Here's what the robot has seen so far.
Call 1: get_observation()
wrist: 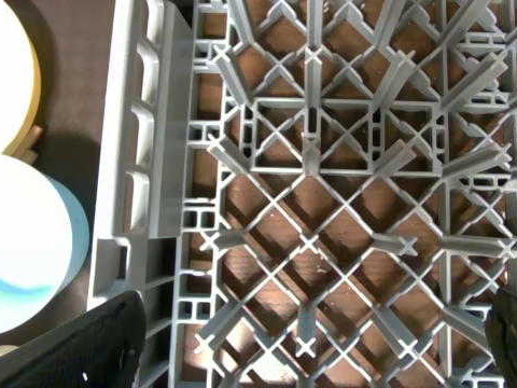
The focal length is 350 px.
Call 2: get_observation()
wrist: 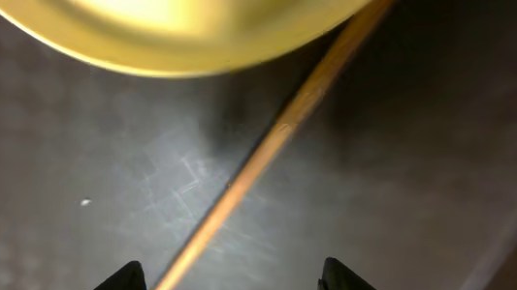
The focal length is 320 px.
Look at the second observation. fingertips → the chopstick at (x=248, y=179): 0.05 m
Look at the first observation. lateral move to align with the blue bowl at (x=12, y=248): left by 0.24 m
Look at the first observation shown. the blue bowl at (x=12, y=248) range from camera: 0.27 m
